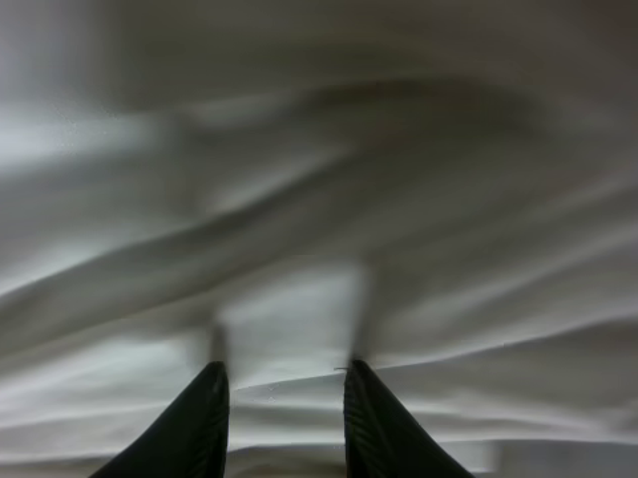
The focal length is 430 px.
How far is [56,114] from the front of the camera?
2.81 inches

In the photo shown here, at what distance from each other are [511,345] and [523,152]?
4.9 cm

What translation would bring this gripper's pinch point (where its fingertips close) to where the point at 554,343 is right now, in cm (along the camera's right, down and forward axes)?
(6.4, -0.9, 1.4)

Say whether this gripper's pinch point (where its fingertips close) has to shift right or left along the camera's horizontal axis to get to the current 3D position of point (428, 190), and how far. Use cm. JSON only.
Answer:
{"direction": "right", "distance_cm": 2.8}

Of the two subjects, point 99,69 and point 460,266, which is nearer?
point 99,69

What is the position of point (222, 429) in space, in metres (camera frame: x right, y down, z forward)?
(-0.020, 0.039, 0.086)

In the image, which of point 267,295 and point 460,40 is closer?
point 460,40

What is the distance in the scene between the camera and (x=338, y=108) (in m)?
0.076

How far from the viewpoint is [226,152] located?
0.077 metres

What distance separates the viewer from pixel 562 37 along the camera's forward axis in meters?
0.073

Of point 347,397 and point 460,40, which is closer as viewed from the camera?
point 460,40

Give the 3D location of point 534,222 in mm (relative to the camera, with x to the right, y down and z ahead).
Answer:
(44, -3, 91)

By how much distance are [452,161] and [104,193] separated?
2.60 inches

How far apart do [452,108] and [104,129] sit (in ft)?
0.202

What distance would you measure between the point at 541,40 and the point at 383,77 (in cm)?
2.6

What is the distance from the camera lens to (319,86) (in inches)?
2.89

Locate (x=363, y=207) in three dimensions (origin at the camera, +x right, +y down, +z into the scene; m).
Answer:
(0.009, -0.006, 0.085)

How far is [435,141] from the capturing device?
0.263 ft

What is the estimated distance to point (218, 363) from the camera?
0.102m

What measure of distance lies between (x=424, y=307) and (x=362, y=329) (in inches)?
0.59

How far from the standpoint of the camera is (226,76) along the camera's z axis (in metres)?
0.071

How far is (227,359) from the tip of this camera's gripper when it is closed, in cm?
1.7

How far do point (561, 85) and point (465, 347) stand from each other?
61 millimetres

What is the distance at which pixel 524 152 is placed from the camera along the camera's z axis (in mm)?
83
